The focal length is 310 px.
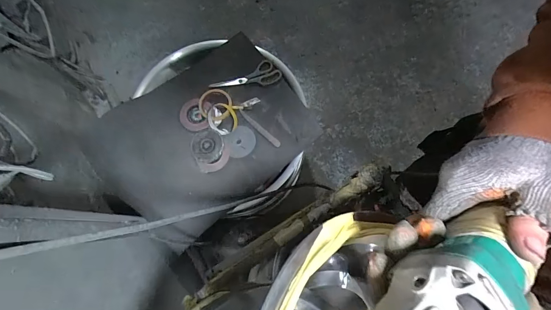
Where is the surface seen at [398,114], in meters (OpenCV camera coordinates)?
(0.485, -0.158, 1.203)

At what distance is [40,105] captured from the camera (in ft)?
2.82

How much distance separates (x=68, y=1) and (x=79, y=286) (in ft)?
4.33

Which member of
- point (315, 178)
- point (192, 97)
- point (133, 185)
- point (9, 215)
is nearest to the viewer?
point (9, 215)

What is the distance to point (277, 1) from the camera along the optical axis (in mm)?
1268

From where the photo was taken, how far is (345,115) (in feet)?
3.98

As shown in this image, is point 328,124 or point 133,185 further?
point 328,124

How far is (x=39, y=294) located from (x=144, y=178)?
0.35 m

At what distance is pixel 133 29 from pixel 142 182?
2.725ft

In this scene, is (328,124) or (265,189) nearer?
(265,189)

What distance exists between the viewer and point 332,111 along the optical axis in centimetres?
121.4

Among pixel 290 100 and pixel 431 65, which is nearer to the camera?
pixel 290 100

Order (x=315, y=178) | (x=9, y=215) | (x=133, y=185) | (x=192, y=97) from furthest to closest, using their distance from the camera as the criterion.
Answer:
(x=315, y=178)
(x=192, y=97)
(x=133, y=185)
(x=9, y=215)

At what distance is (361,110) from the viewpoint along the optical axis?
3.988 ft

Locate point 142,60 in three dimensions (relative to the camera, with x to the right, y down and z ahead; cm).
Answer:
(-57.2, -40.8, 131.6)

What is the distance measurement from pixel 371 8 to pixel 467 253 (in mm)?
1374

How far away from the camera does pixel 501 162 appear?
0.24m

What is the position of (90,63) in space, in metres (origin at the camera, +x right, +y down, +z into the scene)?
(-0.736, -0.364, 1.218)

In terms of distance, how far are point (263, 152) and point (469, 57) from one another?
971 millimetres

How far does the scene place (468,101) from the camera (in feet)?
3.83

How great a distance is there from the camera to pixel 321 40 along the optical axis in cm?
125.7

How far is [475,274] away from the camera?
0.594 feet

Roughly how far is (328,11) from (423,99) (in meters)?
0.52
